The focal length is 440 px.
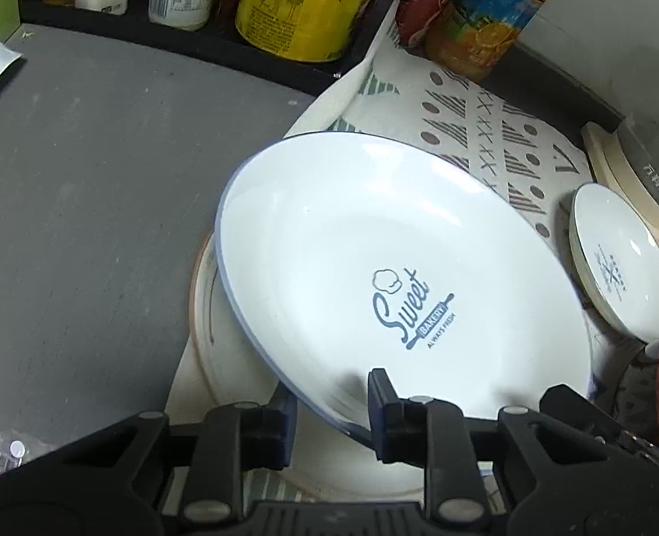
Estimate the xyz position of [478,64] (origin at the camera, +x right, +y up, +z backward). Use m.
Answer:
(0.158, 0.219, -0.408)

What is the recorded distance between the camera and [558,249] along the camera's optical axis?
14.07 inches

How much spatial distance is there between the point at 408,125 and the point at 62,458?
1.152ft

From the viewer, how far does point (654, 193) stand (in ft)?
1.267

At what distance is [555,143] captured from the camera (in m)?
0.435

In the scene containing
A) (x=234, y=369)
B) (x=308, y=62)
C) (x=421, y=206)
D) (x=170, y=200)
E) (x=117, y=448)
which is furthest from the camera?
(x=308, y=62)

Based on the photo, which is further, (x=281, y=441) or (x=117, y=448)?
(x=281, y=441)

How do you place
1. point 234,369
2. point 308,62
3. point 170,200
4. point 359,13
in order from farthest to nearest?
point 308,62 → point 359,13 → point 170,200 → point 234,369

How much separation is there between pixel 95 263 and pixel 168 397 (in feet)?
0.287

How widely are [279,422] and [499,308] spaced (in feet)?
0.508

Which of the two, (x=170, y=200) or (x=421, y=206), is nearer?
(x=421, y=206)

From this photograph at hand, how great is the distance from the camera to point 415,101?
378mm

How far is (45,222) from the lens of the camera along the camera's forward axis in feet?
0.721

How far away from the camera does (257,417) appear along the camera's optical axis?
0.335 feet

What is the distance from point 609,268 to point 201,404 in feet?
1.288

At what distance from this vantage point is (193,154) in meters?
0.276

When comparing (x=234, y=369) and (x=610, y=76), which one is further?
(x=610, y=76)

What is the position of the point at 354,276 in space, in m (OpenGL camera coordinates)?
(0.012, -0.004, -0.206)

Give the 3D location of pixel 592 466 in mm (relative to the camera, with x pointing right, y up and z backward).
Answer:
(49, -36, -63)

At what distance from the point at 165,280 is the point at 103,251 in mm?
42

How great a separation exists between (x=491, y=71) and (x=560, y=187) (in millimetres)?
165

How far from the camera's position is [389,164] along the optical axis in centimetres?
23.1

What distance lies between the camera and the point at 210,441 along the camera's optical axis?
3.24 inches
